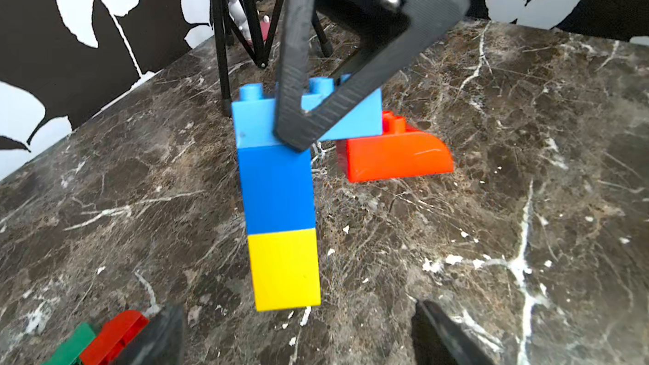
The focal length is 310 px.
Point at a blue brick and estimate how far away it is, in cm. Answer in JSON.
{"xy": [275, 169], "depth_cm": 13.4}
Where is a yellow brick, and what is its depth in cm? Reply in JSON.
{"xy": [284, 265], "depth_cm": 14.5}
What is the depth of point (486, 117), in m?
0.396
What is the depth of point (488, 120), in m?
0.390
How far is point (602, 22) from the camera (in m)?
0.517
